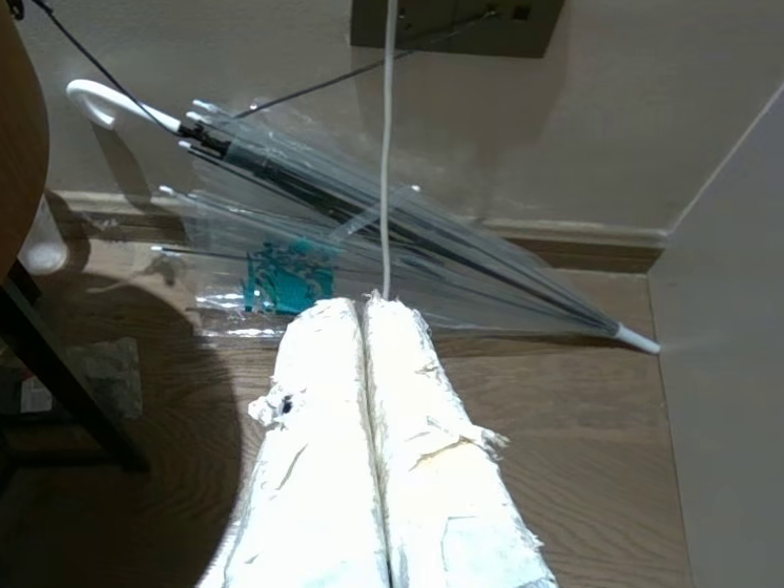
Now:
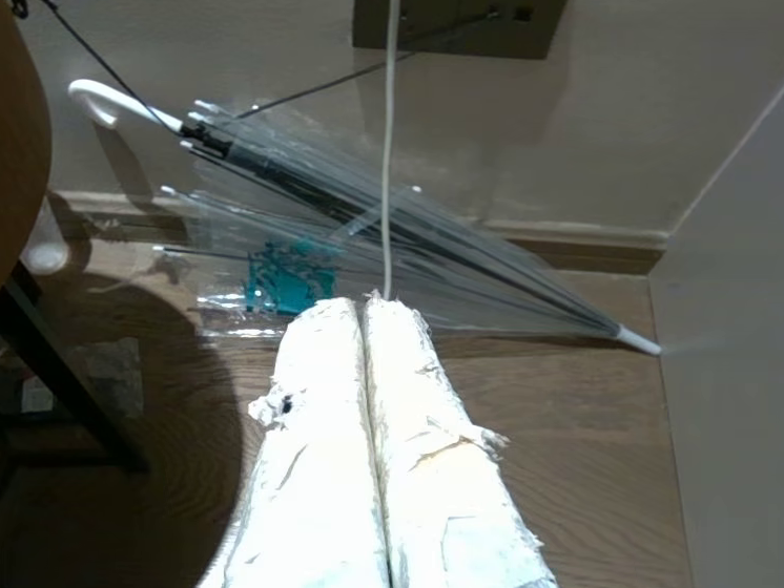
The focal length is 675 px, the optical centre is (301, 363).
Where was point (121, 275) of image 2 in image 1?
[120, 275]
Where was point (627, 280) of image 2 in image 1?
[626, 279]
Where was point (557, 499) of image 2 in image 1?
[556, 498]
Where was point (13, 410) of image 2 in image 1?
[12, 410]
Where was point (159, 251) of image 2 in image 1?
[157, 251]
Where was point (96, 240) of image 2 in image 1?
[94, 240]
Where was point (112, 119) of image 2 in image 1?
[111, 119]
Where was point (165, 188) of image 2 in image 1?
[163, 188]
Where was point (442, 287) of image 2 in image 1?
[442, 286]
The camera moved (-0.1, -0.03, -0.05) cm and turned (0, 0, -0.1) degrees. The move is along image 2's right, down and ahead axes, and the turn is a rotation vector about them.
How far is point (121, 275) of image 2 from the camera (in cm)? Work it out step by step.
In image 1: (120, 275)
Lens distortion: small
Corrected for the turn = (120, 275) rotated by (0, 0, 0.1) degrees = (120, 275)
Parallax in x = 120 - 121 = -1 px, too small to triangulate
Estimated depth ≈ 83.8 cm
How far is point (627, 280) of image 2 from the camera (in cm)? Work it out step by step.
In image 1: (626, 279)
Lens distortion: small
Corrected for the turn = (626, 279) rotated by (0, 0, 0.1) degrees = (626, 280)
Parallax in x = 626 - 627 = -1 px, too small to triangulate
Estimated depth ≈ 82.0 cm
